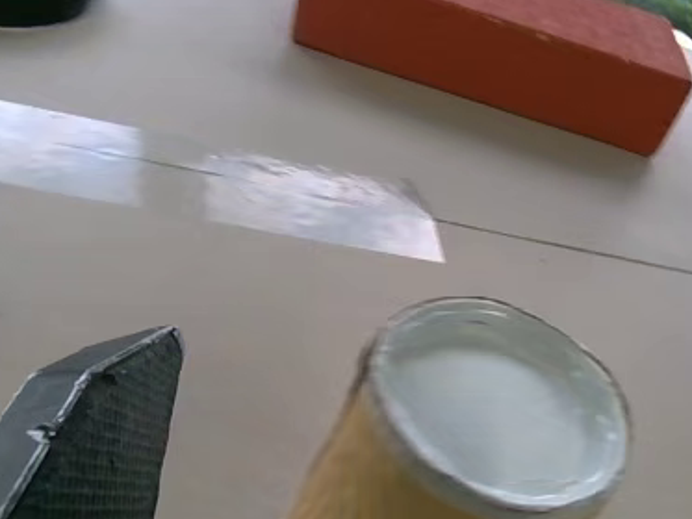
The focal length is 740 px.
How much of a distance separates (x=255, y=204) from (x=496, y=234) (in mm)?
103

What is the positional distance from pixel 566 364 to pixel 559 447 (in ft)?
0.069

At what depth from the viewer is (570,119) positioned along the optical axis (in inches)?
16.69

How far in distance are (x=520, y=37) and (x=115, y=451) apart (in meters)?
0.385

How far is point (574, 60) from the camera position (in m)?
0.414

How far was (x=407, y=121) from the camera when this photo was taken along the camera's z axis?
38.0 centimetres

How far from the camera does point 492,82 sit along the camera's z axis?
0.422 meters

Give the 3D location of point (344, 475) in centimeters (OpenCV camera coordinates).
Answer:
(0.0, 3.9, 13.3)

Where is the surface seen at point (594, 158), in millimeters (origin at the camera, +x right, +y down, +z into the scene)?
(138, -56, 402)

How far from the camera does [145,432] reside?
0.285 ft

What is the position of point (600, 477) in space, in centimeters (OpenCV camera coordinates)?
(4.3, 3.7, 12.2)

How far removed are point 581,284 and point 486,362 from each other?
0.172 metres

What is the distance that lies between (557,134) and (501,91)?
4.1cm

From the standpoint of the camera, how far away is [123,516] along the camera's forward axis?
3.04 inches

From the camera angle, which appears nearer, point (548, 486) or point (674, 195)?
point (548, 486)

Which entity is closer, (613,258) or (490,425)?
(490,425)

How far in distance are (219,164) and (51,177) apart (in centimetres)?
6.6

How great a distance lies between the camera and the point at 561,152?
0.396 metres

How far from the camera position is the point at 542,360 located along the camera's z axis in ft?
0.467

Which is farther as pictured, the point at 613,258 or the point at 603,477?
the point at 613,258

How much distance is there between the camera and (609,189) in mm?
371
